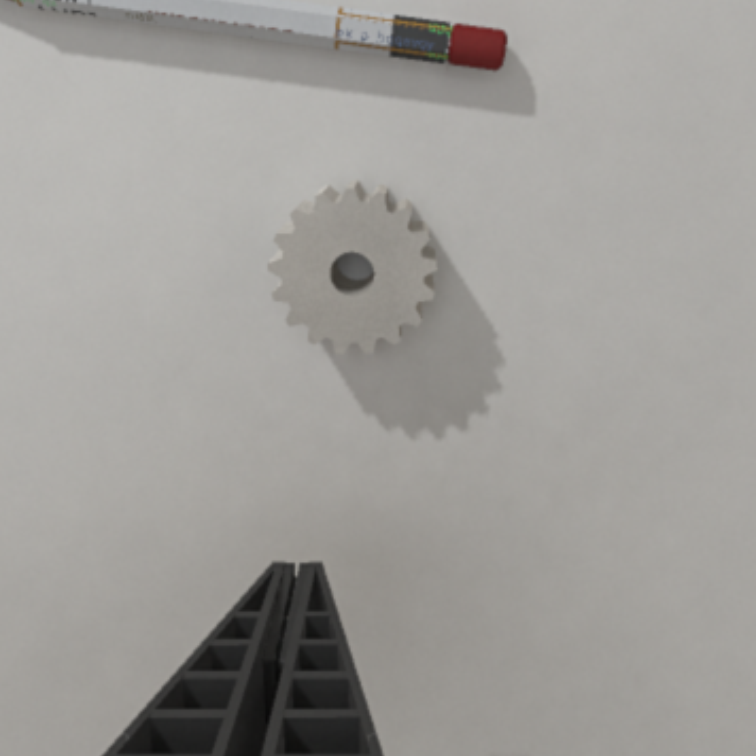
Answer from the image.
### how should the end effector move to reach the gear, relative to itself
0.008m to the right, then 0.057m up, then 0.031m forward

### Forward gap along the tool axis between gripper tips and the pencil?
0.039m

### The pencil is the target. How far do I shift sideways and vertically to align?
0.013m to the left, then 0.117m up

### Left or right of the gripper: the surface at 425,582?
right

